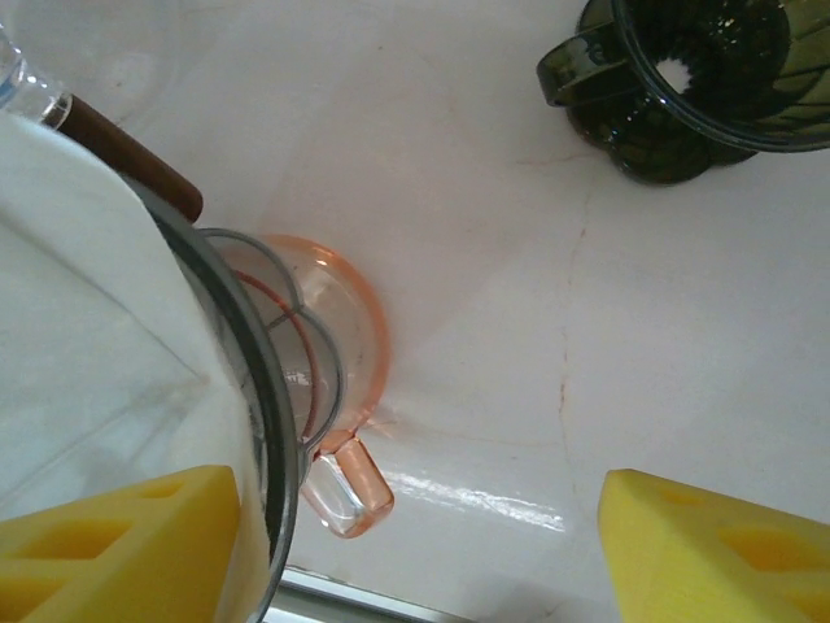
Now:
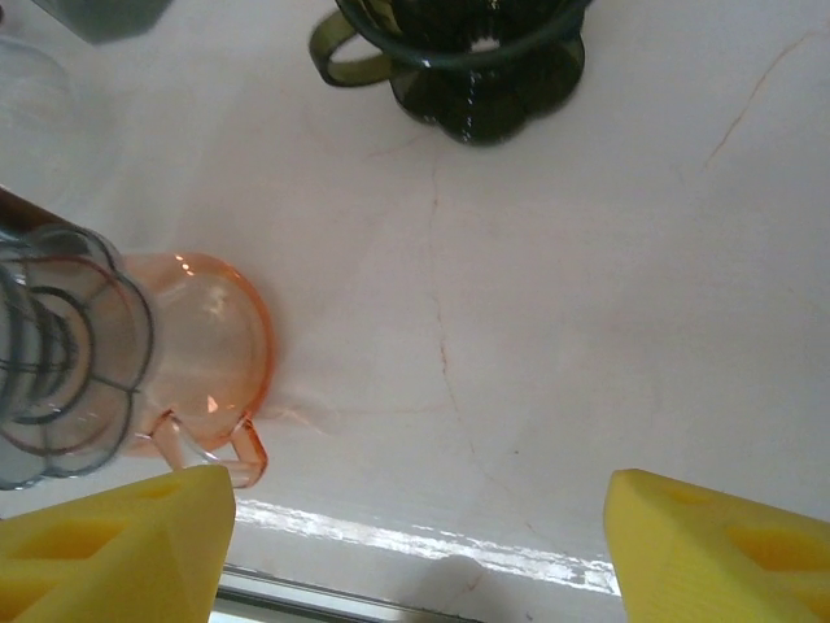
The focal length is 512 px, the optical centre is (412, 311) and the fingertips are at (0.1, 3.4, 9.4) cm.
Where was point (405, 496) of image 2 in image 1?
[499, 522]
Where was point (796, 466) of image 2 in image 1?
out of view
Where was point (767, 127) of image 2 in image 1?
out of view
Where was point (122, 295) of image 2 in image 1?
[301, 330]
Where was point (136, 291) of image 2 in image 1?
[316, 327]
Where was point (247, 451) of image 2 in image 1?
[374, 487]
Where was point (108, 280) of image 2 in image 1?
[287, 313]
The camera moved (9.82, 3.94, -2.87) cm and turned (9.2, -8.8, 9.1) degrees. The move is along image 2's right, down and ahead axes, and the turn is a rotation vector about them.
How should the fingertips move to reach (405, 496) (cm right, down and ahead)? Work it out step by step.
Match in image 1: (499, 522)
Lens distortion: small
With the camera's turn undone = (499, 522) rotated by (-9.2, 8.8, -9.1) degrees = (638, 613)
Disparity in x = 638 - 405 = 233 px
Pixels from centre = 638 - 412 = 226 px
Depth = (focal length * move right - pixels from centre * move ahead) / disparity = (512 * 9.82 - 226 * (-2.87)) / 233 = (5027.84 - (-648.62)) / 233 = 5676.46 / 233 = 24.4 cm
Right of the camera = (x - centre x) * depth / focal length = (405 - 412) * 24.4 / 512 = -0.3 cm
Down from the camera = (y - centre y) * depth / focal length = (496 - 311) * 24.4 / 512 = 8.8 cm
From the fingertips = (right, down, depth) - fingertips = (-0.3, 8.8, 24.4) - (0.1, 3.4, 9.4) = (-0.4, 5.4, 15.0) cm
Would the fingertips close on that exact spot? no
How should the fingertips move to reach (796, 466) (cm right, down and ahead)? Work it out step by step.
Match in image 1: out of view, so can't triangulate
Depth ≈ 20.9 cm
Right of the camera ≈ 15.9 cm
Down from the camera ≈ 6.4 cm
From the fingertips = (right, down, depth) - fingertips = (15.9, 6.4, 20.9) - (0.1, 3.4, 9.4) = (15.8, 3.0, 11.5) cm
Would the fingertips close on that exact spot? no
